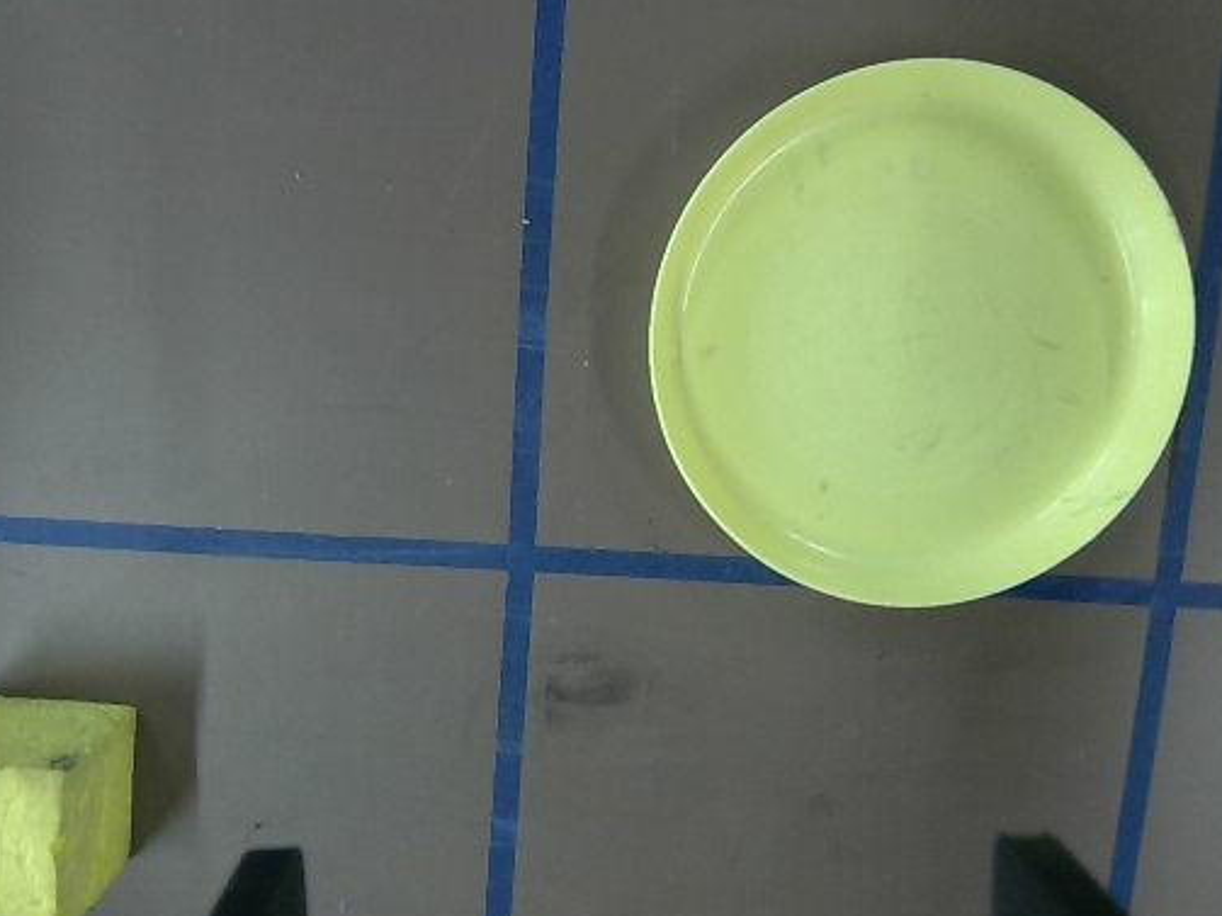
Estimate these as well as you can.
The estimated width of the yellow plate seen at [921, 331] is 185 mm.
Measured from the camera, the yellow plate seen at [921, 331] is 395 mm away.
